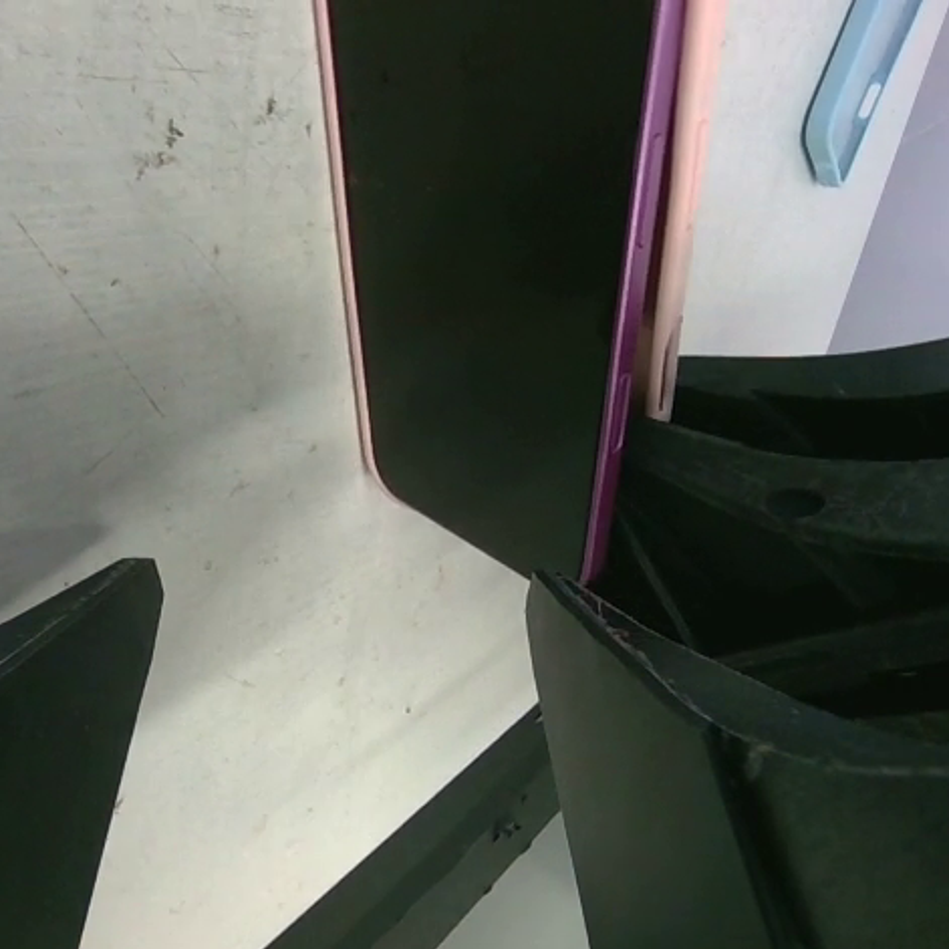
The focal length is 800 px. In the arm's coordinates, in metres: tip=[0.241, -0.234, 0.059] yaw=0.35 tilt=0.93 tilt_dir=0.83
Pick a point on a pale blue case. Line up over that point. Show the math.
Pale blue case: pixel (859, 91)
Spot straight below the gripper: (189, 504)
Gap right in the picture ~ 0.417 m
Gap up in the picture ~ 0.071 m
Picture right, in the arm's axes = (cos(yaw), sin(yaw)) = (cos(0.35), sin(0.35)) = (0.939, 0.343)
Picture up, in the arm's axes = (-sin(yaw), cos(yaw)) = (-0.343, 0.939)
Move = gap right * picture right + gap up * picture up = 0.417 * (0.939, 0.343) + 0.071 * (-0.343, 0.939) = (0.367, 0.210) m
Target = tip + move = (0.241, -0.234) + (0.367, 0.210) = (0.608, -0.024) m
Distance to move = sqrt(0.367**2 + 0.210**2) = 0.423 m
Lined up before moving (within 0.02 m)? 0.423 >= 0.02, so no
